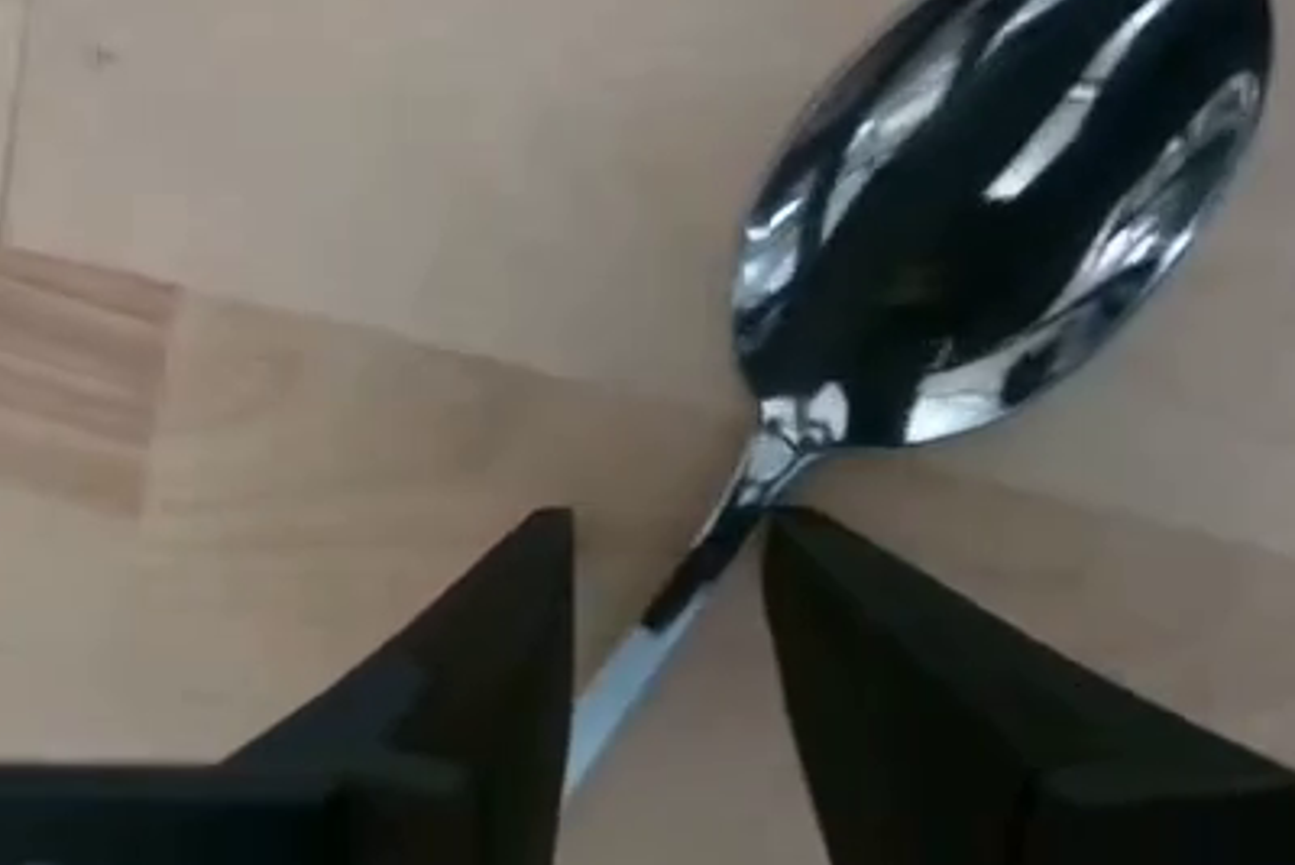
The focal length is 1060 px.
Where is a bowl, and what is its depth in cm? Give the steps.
Location: (1002, 170)
Opposite edges: (870, 42), (1135, 308)
Apparent span = √((1135 − 870)² + (308 − 42)²) = 375 px
Real span ≈ 3.5 cm
Depth = focal length × real span ÷ apparent span = 1060 × 3.5 ÷ 375 = 9.9 cm
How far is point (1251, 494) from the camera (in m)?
0.113
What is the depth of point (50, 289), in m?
0.121
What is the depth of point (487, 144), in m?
0.114
